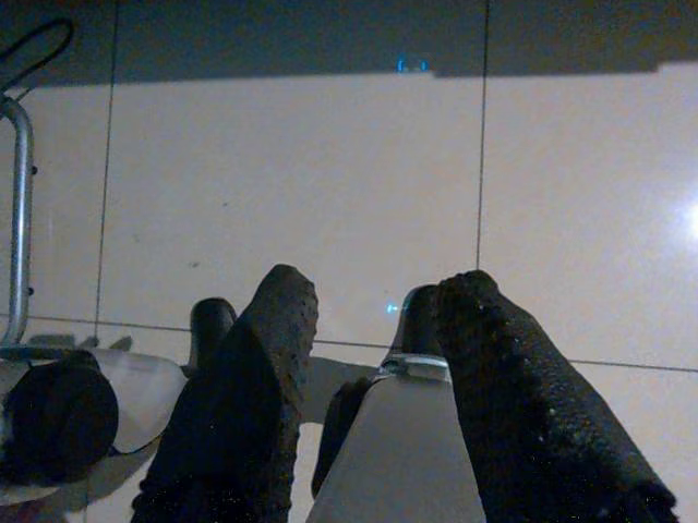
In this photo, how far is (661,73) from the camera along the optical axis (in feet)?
1.81

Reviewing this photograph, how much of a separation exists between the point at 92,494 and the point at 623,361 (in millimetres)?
805

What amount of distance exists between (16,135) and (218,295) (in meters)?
0.43

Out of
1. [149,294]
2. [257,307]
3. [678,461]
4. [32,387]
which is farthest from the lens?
[149,294]

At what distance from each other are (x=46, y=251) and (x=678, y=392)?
0.94m

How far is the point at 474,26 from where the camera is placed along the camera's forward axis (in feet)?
1.94

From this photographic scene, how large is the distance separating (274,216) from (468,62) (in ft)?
1.13

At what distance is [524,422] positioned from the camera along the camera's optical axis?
0.06 metres

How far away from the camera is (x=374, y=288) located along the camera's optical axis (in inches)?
23.80

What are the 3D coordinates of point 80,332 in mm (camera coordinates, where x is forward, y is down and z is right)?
(690, 124, -432)

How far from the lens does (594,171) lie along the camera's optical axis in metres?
0.56

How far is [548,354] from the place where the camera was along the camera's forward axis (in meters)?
0.07

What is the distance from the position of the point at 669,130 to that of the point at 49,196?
909 mm

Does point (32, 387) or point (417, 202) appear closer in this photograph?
point (32, 387)

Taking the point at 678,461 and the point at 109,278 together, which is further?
the point at 109,278

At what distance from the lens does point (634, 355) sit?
0.56 metres

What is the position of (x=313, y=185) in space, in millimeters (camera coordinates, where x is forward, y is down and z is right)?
(622, -100, -53)

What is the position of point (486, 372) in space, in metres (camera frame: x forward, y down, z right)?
(0.074, 0.020, 0.023)

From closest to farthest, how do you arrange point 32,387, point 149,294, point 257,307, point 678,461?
point 257,307, point 32,387, point 678,461, point 149,294

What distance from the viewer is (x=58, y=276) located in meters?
0.70

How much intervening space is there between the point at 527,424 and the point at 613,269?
58.8 centimetres

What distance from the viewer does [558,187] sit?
0.57m
